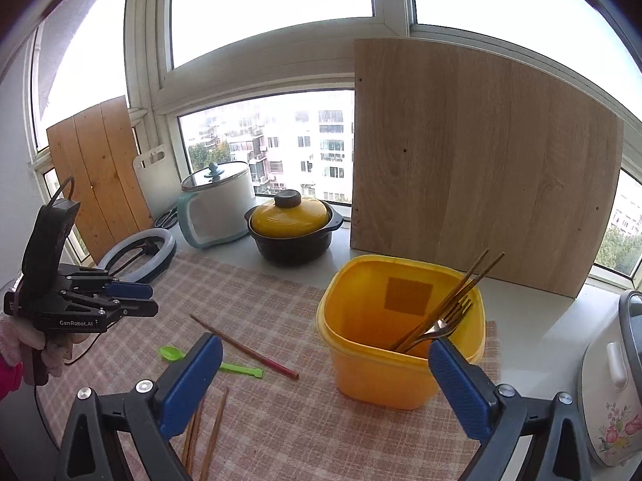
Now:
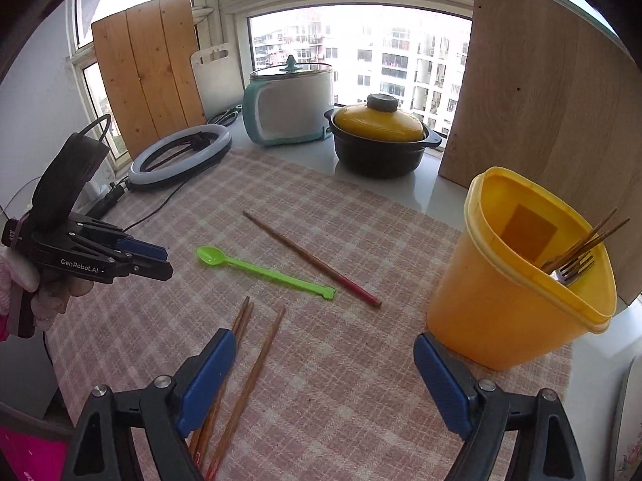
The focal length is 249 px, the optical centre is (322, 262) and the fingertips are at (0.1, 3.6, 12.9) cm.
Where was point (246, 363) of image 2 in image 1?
[207, 430]
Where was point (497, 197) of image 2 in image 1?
[366, 279]
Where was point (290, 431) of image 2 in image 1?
[245, 475]
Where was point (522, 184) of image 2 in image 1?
[386, 261]
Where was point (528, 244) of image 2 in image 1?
[412, 304]
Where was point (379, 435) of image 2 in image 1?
[311, 471]
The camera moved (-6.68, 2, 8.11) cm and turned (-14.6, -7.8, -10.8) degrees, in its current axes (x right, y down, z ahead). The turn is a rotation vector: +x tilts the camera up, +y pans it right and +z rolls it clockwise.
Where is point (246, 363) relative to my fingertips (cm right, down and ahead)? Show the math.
In image 1: (207, 430)
Lens distortion: too large to triangulate
Depth ~ 21.1 cm
Right of the camera ~ -7.1 cm
Down from the camera ~ 9.4 cm
Offset = (right, down, depth) - fingertips = (-7.1, 9.4, 21.1) - (0.1, 3.6, 12.9) = (-7.2, 5.8, 8.2) cm
Between the fingers? no
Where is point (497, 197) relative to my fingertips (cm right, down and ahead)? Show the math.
In image 1: (366, 279)
Lens distortion: too large to triangulate
Depth ~ 17.1 cm
Right of the camera ~ 15.1 cm
Down from the camera ~ -5.6 cm
Offset = (right, down, depth) - fingertips = (15.1, -5.6, 17.1) - (0.1, 3.6, 12.9) = (15.0, -9.2, 4.2) cm
Between the fingers? no
